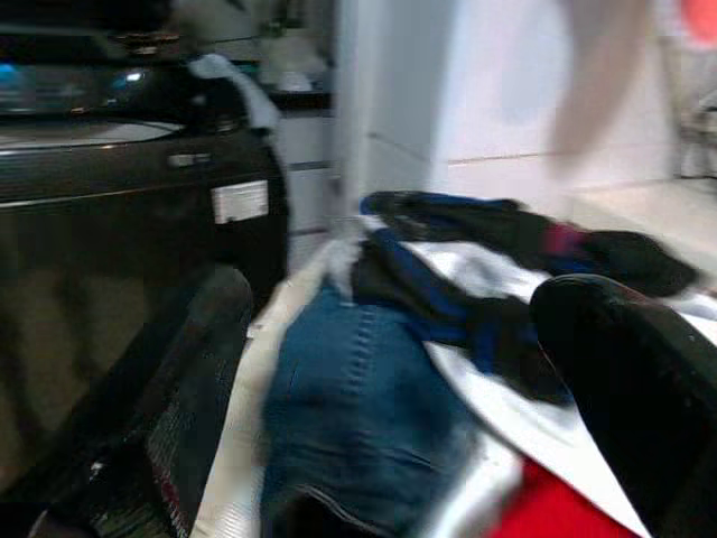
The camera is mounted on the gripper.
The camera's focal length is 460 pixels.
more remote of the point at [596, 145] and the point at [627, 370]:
The point at [596, 145]
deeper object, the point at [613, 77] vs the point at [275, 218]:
The point at [275, 218]
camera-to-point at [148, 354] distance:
67 mm
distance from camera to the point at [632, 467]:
74 mm
